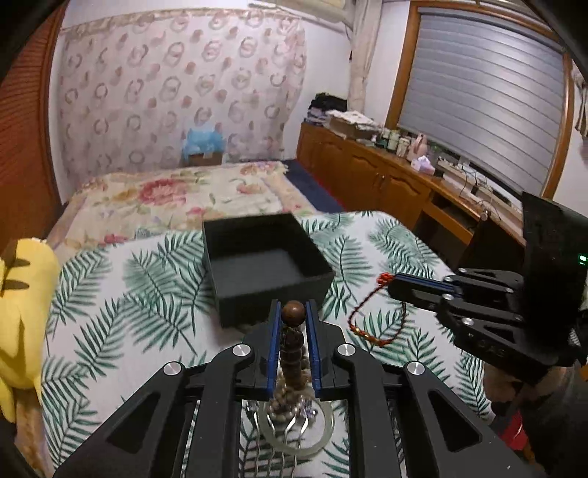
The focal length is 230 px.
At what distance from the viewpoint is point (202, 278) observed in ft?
0.90

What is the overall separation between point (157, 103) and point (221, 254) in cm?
189.2

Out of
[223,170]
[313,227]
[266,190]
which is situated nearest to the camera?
[313,227]

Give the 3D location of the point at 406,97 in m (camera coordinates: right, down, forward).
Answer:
(0.991, -1.341, 1.474)

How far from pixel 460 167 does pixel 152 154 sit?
252.4 cm

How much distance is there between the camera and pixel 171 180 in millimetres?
1067

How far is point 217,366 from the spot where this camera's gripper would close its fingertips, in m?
0.07

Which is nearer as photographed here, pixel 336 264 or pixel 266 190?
pixel 336 264

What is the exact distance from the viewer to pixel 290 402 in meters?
0.16

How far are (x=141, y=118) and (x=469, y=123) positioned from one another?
257.8cm

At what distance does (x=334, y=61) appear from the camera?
169.7cm

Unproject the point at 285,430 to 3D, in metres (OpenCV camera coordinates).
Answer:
(-0.008, 0.160, 0.155)

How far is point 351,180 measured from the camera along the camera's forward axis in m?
1.69

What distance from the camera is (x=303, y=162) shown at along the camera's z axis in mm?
2210

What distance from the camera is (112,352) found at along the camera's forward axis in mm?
165

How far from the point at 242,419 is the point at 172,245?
25.8 cm

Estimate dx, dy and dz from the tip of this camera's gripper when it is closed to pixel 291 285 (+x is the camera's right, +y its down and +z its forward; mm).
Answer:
(-2, 0, 91)

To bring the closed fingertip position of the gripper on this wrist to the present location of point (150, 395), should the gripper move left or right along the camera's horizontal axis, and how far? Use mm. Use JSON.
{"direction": "left", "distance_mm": 45}

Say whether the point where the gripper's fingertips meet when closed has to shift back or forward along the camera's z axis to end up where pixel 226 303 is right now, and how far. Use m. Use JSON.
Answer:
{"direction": "forward", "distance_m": 0.069}

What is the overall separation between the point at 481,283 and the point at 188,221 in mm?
887

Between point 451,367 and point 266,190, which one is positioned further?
point 266,190

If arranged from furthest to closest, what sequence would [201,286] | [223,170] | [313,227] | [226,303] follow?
[223,170] > [313,227] > [201,286] > [226,303]

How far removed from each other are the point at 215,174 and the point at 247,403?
1.25 metres

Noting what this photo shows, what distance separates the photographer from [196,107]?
60.44 inches

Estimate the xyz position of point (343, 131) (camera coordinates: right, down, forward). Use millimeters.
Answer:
(411, -986, 1670)

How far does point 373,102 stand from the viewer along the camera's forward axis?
172.1 centimetres

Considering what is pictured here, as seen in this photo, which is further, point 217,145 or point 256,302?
point 217,145
